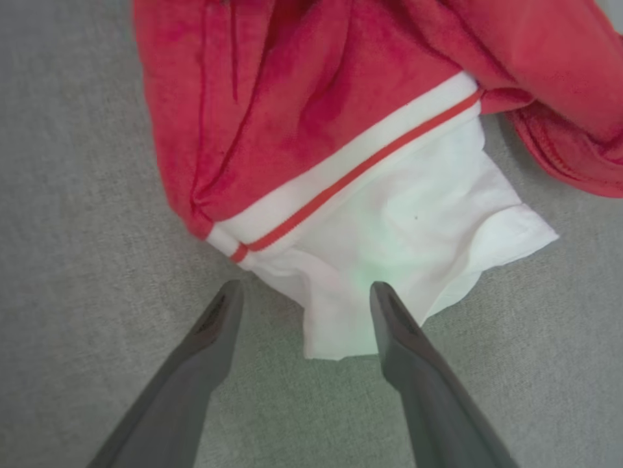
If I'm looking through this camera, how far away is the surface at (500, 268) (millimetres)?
164mm or so.
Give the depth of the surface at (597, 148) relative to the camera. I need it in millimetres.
About 147mm.
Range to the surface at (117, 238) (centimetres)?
Somewhere near 11.5cm.
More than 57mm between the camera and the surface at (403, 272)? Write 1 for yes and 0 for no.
1
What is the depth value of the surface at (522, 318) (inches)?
6.8in from the camera.
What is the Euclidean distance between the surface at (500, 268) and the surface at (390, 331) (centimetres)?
It's about 11.0cm.
